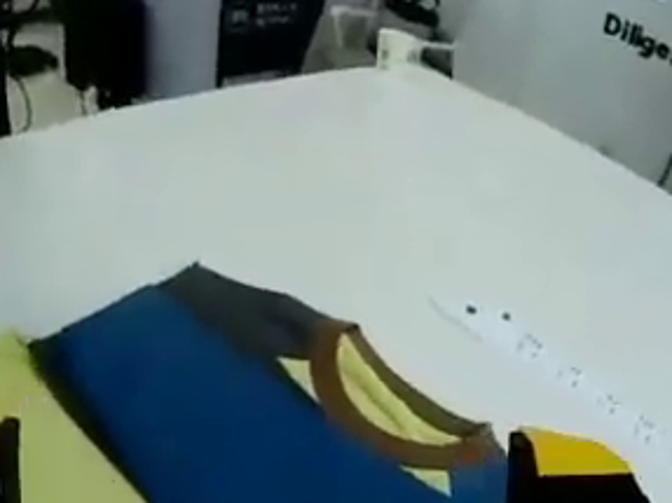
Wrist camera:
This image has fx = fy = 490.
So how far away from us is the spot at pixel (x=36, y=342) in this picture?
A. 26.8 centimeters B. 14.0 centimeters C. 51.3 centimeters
A
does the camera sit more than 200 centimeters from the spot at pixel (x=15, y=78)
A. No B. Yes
B
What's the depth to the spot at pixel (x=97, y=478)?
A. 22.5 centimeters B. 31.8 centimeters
A
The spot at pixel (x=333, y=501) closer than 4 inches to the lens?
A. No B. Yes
A
